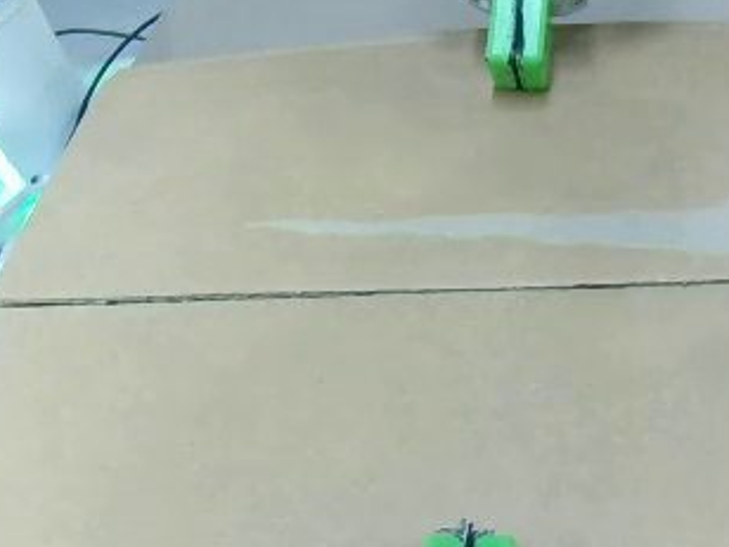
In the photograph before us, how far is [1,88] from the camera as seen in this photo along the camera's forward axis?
0.631m

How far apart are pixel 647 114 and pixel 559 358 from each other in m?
0.094

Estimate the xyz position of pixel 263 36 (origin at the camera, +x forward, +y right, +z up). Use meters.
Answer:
(0.520, -0.063, 0.148)

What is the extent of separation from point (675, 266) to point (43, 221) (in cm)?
19.0

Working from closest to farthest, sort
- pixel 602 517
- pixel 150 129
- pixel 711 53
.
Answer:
pixel 602 517 < pixel 711 53 < pixel 150 129

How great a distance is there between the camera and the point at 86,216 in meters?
0.259

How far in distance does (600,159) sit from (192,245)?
4.57 inches

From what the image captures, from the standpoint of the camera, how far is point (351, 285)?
0.708 feet

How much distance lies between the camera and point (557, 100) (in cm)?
25.2

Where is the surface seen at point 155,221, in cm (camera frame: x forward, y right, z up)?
(25.0, -6.2, 1.6)

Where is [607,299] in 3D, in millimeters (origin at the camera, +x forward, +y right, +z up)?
(198, 58, -6)

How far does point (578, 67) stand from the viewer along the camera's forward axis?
10.34 inches

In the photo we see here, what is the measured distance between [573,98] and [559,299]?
0.080m

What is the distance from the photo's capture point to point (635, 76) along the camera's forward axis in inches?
10.01

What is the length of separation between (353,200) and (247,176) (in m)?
0.037

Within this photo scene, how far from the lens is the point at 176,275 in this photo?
232 mm

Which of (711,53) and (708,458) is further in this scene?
(711,53)

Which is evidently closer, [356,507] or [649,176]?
[356,507]

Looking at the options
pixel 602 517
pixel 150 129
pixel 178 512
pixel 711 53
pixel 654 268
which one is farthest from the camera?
pixel 150 129

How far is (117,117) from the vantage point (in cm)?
29.6

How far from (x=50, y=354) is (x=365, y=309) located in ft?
0.284

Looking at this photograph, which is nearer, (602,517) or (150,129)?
(602,517)

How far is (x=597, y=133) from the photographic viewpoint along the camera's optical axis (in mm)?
239
